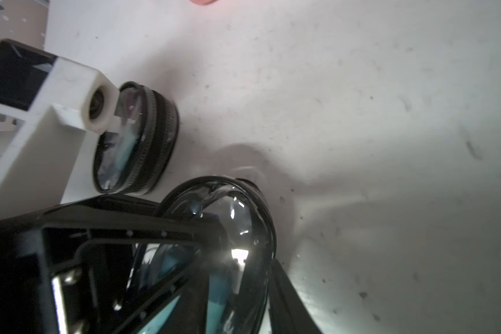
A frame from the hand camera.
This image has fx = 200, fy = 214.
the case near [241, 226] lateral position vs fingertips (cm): right: 0.1
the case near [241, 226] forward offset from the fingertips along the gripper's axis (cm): 1.9
